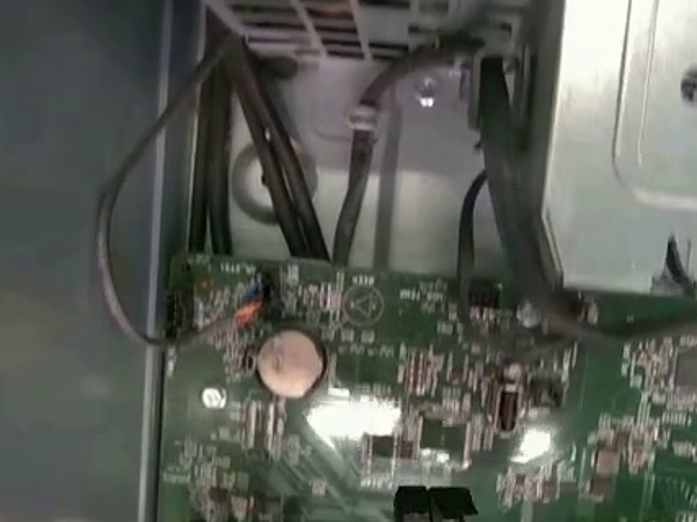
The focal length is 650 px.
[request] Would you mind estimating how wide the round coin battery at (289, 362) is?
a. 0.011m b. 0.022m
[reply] b.
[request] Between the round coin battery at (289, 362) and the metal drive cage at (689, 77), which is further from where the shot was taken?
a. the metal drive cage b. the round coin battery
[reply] b.
